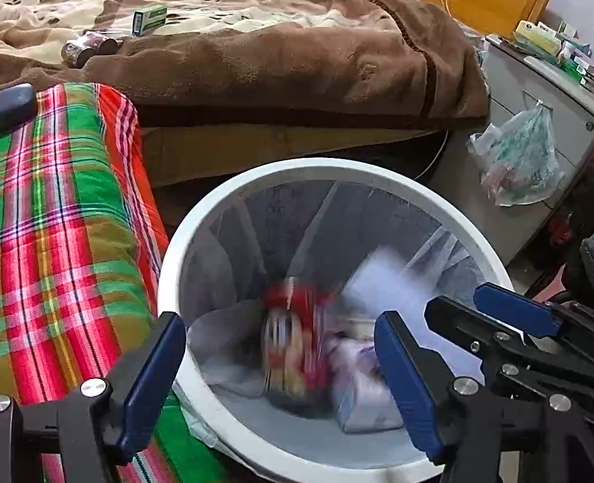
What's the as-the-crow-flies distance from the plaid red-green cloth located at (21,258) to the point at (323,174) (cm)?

around 23.3 cm

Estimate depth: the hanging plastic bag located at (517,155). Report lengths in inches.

around 28.5 in

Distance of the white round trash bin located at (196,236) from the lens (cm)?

around 21.4 cm

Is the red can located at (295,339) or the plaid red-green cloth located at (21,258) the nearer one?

the plaid red-green cloth

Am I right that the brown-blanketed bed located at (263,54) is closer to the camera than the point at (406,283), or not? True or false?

false

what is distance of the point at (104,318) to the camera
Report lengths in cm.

around 16.2 cm

